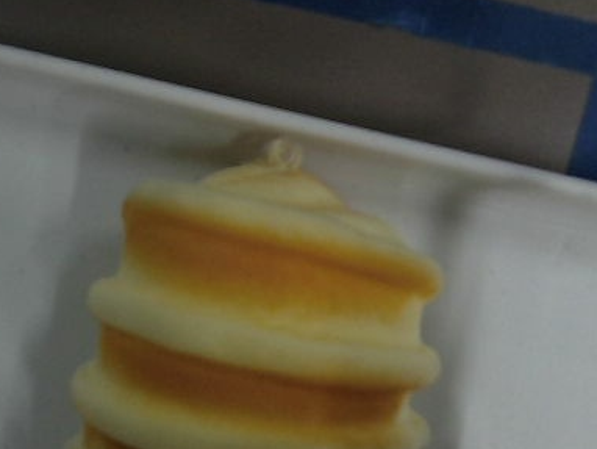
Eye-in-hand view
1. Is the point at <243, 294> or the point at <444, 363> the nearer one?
Depth-wise, of the point at <243, 294> and the point at <444, 363>, the nearer is the point at <243, 294>.
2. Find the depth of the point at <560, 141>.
In this image, the depth of the point at <560, 141> is roughly 15.5 cm.
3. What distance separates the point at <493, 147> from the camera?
The point at <493, 147> appears at a camera distance of 15.5 cm.
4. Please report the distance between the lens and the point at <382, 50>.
The point at <382, 50> appears at a camera distance of 15.1 cm.
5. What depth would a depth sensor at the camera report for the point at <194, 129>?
The depth at the point at <194, 129> is 14.9 cm.
